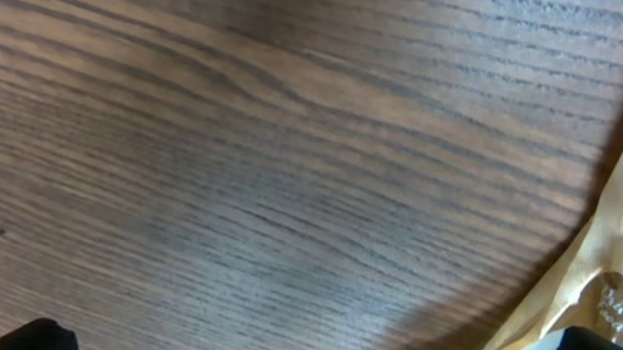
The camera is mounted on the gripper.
**Question:** Can you tell how far the surface at [564, 259] is from the camera? Roughly is fine. Don't use digits.
**Answer:** one hundred fifty-nine millimetres

**Question:** depth from camera for the surface at [596, 97]
Roughly is fine. Don't use digits.
**Answer:** one hundred forty-two millimetres

**Question:** What's the depth of the surface at [147, 191] in this frame? Roughly is fine. Don't use digits.
**Answer:** one hundred seventy-two millimetres

